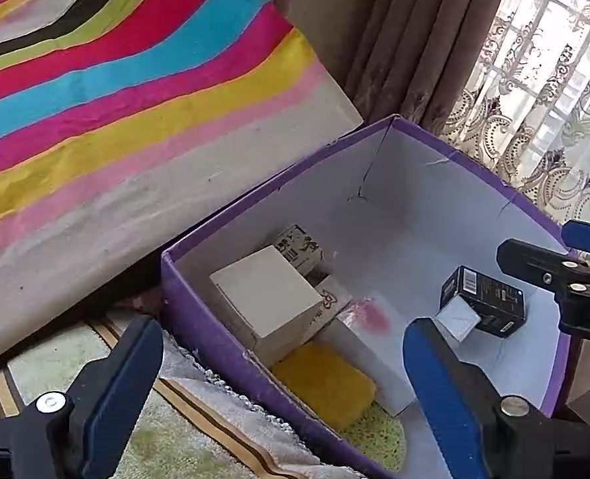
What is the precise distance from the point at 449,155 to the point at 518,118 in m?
0.719

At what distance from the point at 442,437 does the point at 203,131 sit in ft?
0.946

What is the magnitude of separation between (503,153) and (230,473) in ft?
3.590

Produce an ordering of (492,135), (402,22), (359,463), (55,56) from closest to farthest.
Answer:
(359,463)
(55,56)
(402,22)
(492,135)

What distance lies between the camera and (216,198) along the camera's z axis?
0.266 m

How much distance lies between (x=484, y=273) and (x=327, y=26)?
0.728m

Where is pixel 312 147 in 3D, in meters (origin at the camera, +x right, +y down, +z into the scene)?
(0.014, -0.076, 0.334)

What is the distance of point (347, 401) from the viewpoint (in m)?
0.261

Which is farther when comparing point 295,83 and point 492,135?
point 492,135

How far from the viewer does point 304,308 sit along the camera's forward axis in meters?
0.238

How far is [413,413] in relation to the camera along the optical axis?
30.2cm

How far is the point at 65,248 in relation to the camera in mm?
207

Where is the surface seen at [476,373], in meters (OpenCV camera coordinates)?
(0.042, 0.032, 0.086)

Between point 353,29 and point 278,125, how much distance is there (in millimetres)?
797

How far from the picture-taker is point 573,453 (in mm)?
58

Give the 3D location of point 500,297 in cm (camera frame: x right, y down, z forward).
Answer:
(20.3, 6.0, 36.7)

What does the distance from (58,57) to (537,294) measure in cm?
56.6

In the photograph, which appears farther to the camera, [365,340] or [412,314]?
[412,314]

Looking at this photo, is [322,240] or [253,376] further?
[322,240]

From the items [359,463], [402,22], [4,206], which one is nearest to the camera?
[359,463]

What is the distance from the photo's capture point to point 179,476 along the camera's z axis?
4.57 inches

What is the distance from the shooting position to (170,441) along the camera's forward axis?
0.130 meters

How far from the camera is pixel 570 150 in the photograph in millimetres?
848
